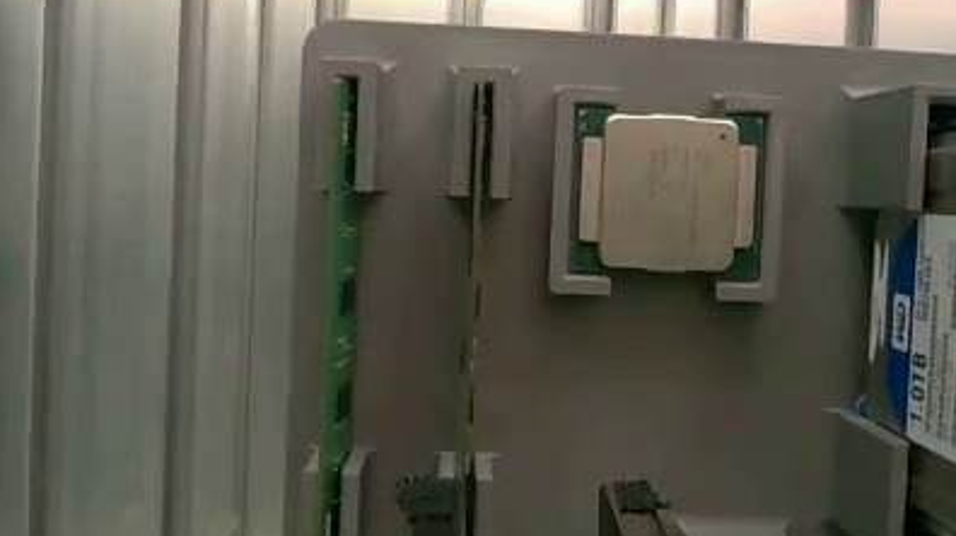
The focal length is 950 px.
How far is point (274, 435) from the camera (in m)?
0.28
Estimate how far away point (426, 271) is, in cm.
27.6
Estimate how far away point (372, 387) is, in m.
0.28
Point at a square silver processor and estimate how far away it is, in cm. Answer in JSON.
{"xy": [672, 165], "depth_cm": 26.5}
